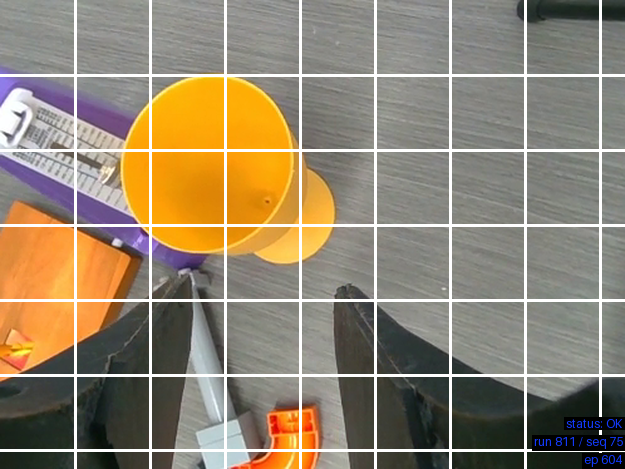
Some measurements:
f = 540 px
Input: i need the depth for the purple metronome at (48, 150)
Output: 10.6 inches
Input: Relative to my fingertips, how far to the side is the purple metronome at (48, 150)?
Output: 4.2 inches left
